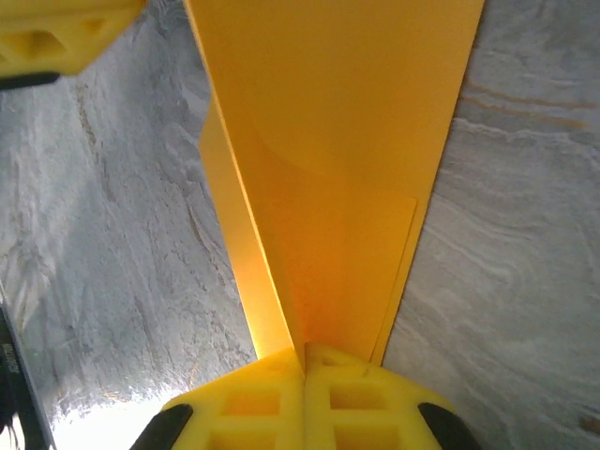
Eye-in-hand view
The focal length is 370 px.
In this image, the depth of the spot at (525, 275) is roughly 68 mm.
The range from the camera to the spot at (534, 74) is 70 mm.
The spot at (350, 382) and the spot at (151, 250) sit about 126 mm from each other.
From the viewpoint of this photo, the spot at (181, 341) is 145 mm away.
The actual distance between the spot at (365, 408) and the spot at (95, 318) is close to 187 mm.
